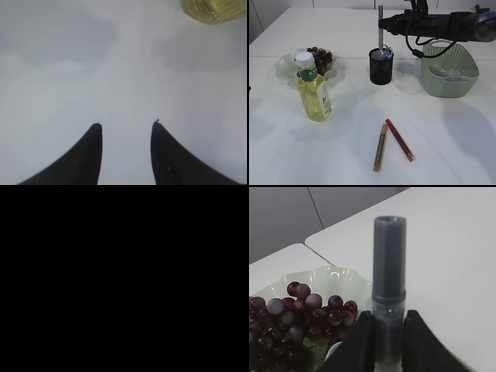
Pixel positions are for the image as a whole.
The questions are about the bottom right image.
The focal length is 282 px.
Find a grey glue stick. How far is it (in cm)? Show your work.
Position in the image: (389, 258)
Edge pixels: (371, 312), (404, 312)
Size in pixels = 404 - 371 = 33 px
Physical size ≈ 1.3 cm
Depth = focal length · physical size / size in pixels = 282 · 1.3 / 33 = 11.1 cm
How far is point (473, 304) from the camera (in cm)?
40.4
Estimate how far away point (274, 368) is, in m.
0.34
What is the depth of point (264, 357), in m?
0.33
